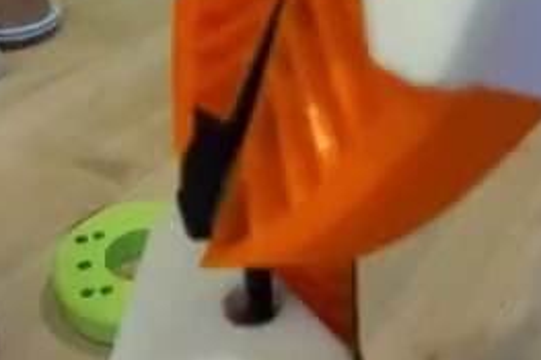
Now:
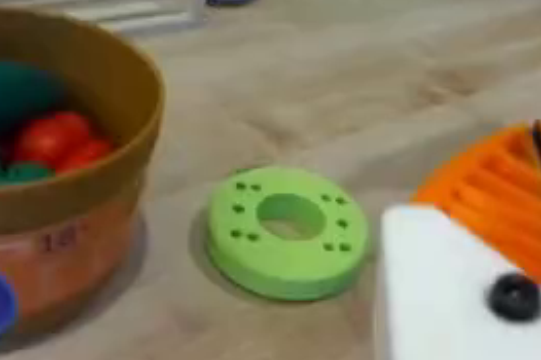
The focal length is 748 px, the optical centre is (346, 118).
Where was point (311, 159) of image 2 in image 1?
[154, 183]
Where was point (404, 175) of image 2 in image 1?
hidden
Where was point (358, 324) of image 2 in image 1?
hidden
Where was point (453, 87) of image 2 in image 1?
hidden
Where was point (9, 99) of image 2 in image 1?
out of view
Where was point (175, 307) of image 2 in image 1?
out of view
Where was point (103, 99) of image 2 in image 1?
out of view
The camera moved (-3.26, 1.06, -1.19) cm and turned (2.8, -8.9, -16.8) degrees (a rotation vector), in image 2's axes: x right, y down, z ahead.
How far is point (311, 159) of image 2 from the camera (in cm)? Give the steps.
Match in image 1: (154, 183)
Lens distortion: small
With the camera's turn undone = (154, 183) rotated by (-2.8, 8.9, 16.8) degrees = (257, 177)
Disparity in x = 257 − 311 = -54 px
Pixels from centre = 257 − 346 = -89 px
Depth = (focal length × move right − pixels from centre × move ahead) ÷ disparity = (748 × (-3.26) − (-89) × (-1.19)) ÷ (-54) = (-2438.48 − 105.91) ÷ (-54) = -2544.39 ÷ (-54) = 47.1 cm
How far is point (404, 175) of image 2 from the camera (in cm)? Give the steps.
Match in image 1: hidden, so can't triangulate
Estimated depth ≈ 49.1 cm
